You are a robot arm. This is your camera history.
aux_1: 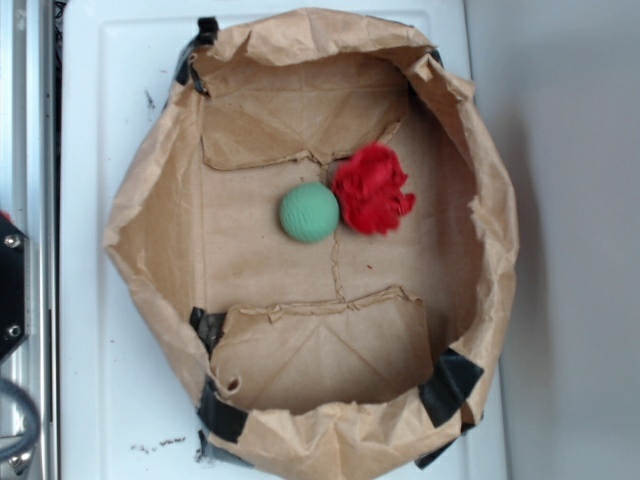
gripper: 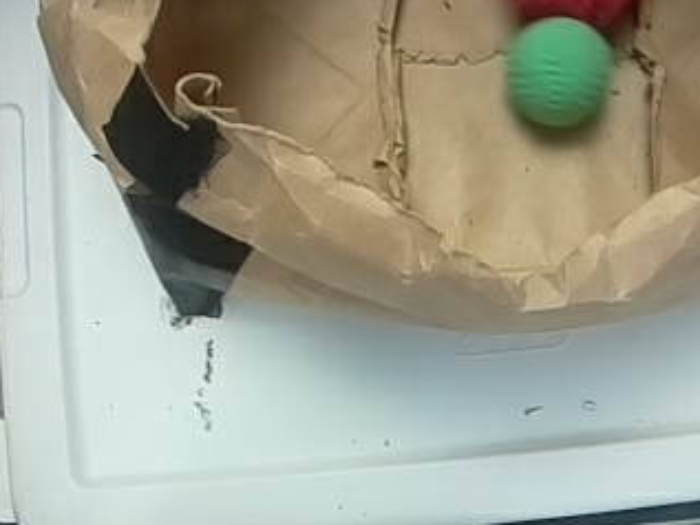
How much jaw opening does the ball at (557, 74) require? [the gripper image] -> approximately 4.0 cm
